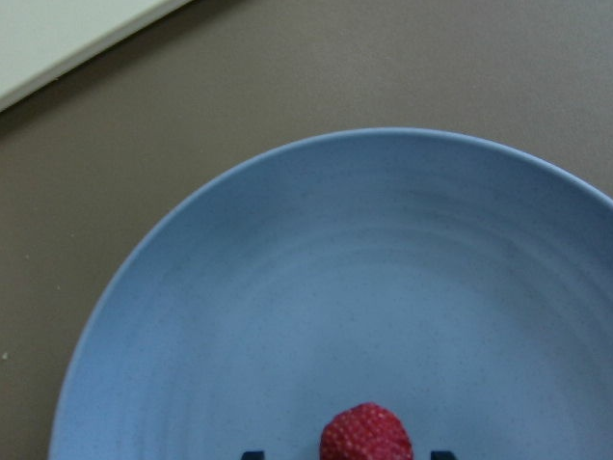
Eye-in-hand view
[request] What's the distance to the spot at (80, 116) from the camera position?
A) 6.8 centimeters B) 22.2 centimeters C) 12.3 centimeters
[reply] B
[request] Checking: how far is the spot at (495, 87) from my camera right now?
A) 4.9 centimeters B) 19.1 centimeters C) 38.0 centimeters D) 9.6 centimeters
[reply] B
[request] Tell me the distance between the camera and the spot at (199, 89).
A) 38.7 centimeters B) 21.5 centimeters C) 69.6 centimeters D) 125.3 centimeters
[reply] B
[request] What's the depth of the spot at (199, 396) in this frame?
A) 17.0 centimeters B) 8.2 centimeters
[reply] A
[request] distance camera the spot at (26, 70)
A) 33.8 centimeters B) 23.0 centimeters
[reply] B
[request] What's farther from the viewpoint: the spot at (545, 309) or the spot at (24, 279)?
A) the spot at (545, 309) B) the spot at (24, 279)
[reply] B
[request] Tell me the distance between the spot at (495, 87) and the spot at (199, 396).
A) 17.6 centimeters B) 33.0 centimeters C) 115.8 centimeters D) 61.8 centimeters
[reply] A
